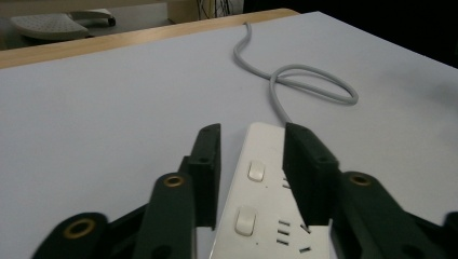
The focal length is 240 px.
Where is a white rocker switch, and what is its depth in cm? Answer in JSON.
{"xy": [245, 220], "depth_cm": 15.1}
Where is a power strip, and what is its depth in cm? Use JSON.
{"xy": [263, 231], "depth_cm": 14.9}
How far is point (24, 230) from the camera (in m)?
0.158
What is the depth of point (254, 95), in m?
0.304
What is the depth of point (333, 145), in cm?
25.6
